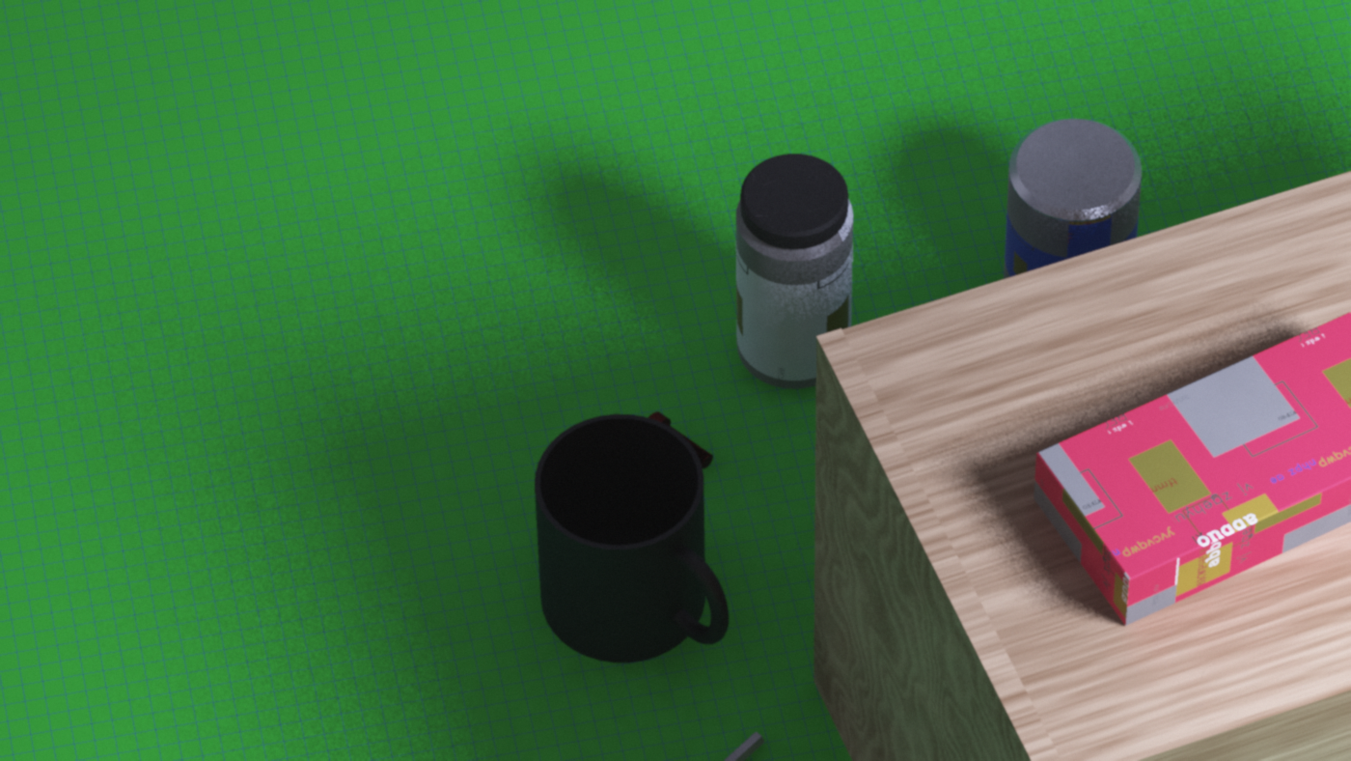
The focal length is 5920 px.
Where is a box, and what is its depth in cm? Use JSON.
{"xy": [1208, 474], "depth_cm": 287.6}
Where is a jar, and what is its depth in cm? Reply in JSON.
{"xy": [791, 266], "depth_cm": 324.8}
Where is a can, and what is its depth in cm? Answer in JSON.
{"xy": [1069, 193], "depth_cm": 328.5}
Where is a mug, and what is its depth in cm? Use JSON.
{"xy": [624, 541], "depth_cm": 327.5}
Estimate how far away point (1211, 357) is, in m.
2.969
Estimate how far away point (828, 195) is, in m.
3.247
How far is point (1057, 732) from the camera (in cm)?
283.2
